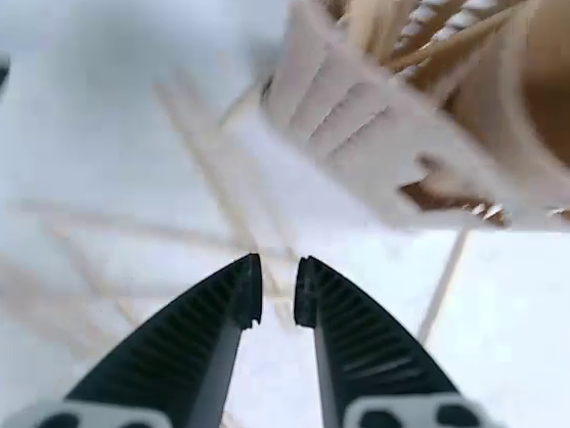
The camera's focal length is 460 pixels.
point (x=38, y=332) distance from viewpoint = 0.28 m
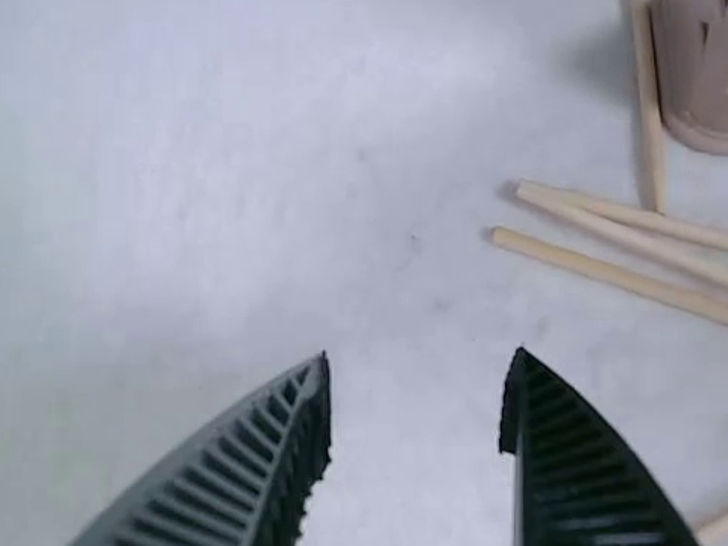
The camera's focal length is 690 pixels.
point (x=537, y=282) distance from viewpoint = 0.19 m
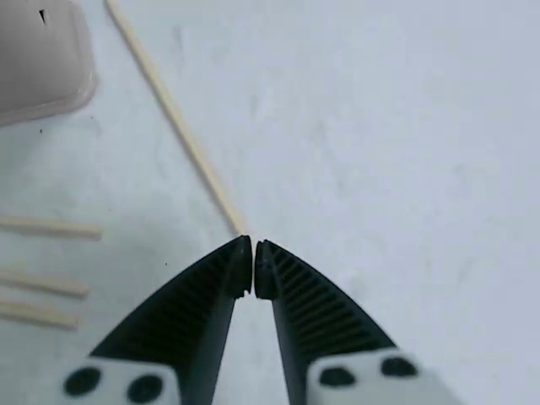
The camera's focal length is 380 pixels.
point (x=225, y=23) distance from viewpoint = 0.23 m
